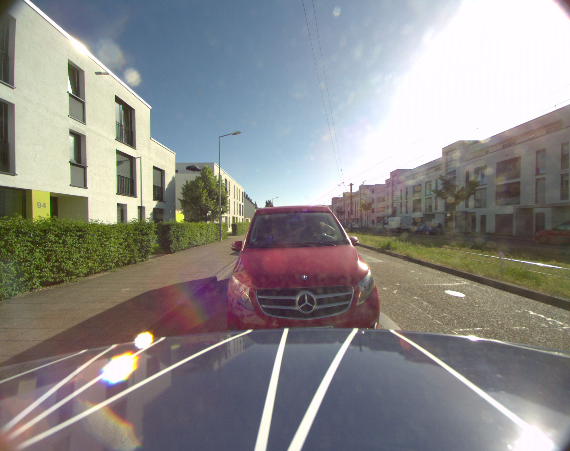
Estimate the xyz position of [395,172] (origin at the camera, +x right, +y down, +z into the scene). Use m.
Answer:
(24.89, -11.88, 45.82)

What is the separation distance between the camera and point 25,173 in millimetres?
7091

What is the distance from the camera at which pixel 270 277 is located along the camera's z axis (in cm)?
241

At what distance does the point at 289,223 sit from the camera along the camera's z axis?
143 inches

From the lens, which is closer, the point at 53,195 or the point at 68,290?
the point at 68,290

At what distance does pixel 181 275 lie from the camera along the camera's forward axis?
6420 mm

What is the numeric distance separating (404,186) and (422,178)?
5511 millimetres

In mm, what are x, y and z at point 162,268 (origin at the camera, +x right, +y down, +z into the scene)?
(-4309, 1505, 7277)

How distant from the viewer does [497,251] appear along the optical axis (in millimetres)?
10792

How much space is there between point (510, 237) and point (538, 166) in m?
7.89

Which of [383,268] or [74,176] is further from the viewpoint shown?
[74,176]

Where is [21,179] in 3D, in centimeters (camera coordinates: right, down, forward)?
(-885, -156, 699)

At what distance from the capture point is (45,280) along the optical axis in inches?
180

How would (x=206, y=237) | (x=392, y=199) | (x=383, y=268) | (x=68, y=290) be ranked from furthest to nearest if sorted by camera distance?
(x=392, y=199) > (x=206, y=237) > (x=383, y=268) > (x=68, y=290)

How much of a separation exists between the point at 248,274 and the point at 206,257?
7936 mm

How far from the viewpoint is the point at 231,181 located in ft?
112

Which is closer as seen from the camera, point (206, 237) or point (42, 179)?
point (42, 179)

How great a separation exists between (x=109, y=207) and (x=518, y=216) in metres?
32.5

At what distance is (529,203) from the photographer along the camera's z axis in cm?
2109

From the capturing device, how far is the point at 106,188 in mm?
10290

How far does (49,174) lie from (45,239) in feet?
17.8

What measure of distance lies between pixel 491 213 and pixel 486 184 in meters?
3.70

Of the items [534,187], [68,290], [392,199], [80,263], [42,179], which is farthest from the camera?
[392,199]
